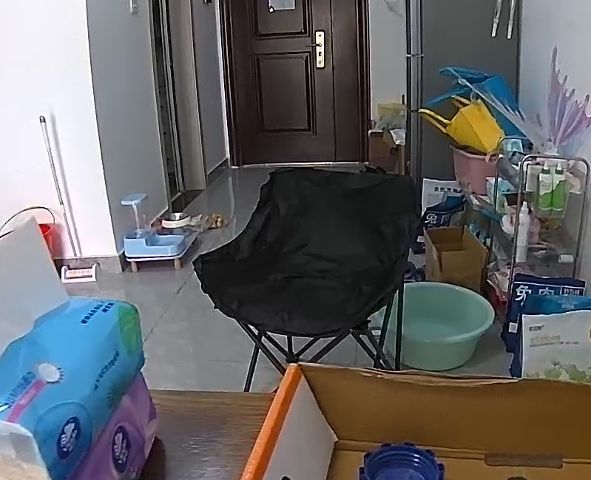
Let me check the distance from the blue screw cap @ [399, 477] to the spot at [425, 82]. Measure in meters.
About 2.59 m

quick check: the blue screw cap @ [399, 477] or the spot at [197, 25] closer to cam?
The blue screw cap @ [399, 477]

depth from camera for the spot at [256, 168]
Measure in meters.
About 4.54 m

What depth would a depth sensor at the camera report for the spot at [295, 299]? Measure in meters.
About 1.40 m

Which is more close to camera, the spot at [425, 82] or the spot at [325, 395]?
The spot at [325, 395]

